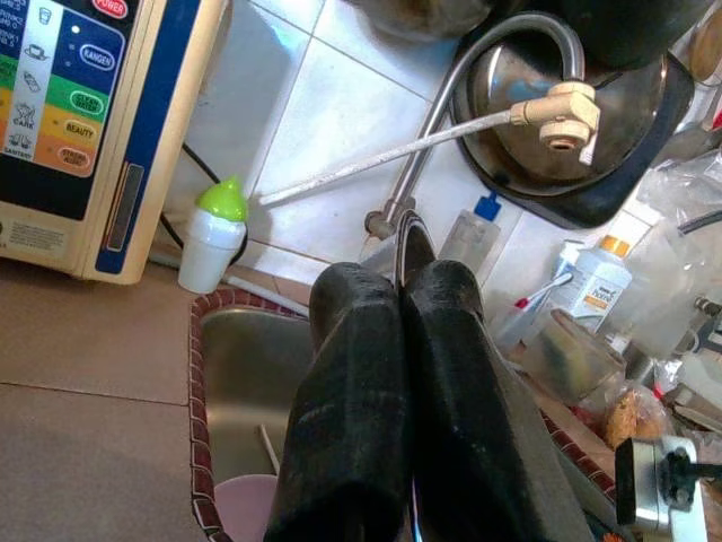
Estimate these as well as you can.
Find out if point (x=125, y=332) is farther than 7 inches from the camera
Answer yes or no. Yes
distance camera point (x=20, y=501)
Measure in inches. 7.9 inches
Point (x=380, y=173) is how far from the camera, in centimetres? 57.2 centimetres
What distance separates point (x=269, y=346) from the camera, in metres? 0.500 metres
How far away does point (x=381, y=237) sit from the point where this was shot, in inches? 23.2 inches
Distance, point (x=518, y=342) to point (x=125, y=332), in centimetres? 52.5 centimetres
